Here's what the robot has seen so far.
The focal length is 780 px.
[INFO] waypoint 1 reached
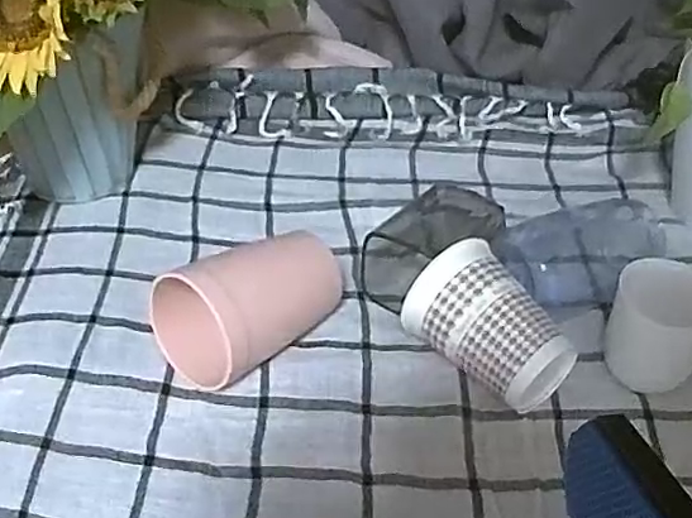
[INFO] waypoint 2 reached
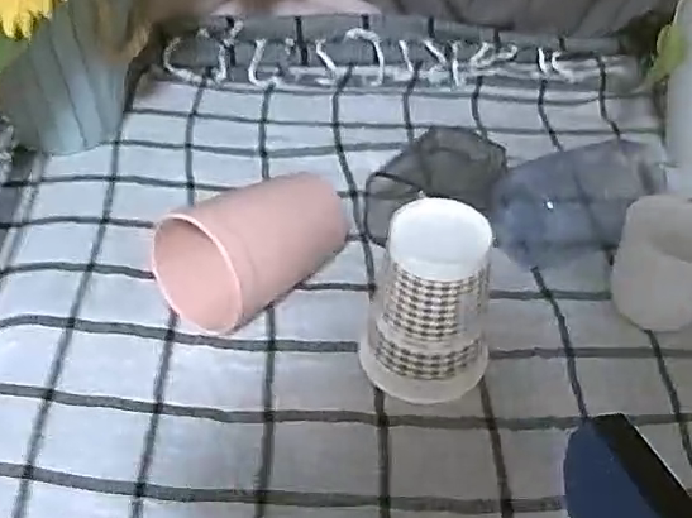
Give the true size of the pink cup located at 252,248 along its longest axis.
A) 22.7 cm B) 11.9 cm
B
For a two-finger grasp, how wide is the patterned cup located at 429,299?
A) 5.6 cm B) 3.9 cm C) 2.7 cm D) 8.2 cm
A
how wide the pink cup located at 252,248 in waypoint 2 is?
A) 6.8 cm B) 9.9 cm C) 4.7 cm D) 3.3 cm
A
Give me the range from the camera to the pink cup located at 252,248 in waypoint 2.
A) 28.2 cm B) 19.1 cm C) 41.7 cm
C
